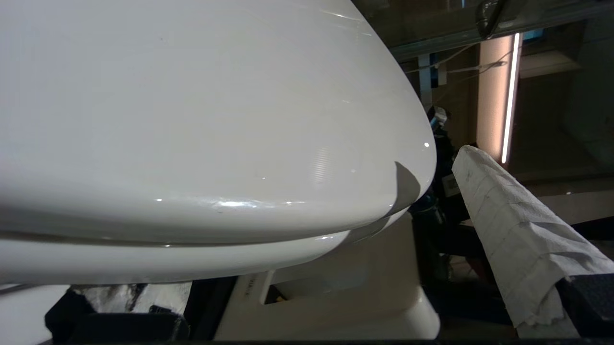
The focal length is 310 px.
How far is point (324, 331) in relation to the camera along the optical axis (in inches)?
12.56
